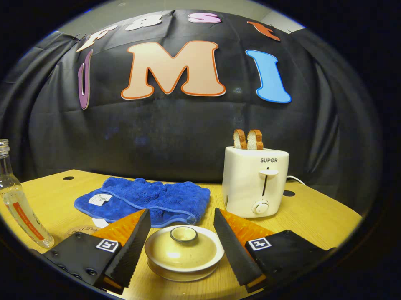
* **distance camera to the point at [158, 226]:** 21.0 cm
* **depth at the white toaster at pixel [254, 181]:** 23.8 cm
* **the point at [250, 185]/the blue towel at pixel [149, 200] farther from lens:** The blue towel at pixel [149, 200]
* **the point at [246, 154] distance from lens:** 24.6 cm
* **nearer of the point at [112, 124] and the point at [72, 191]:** The point at [72, 191]
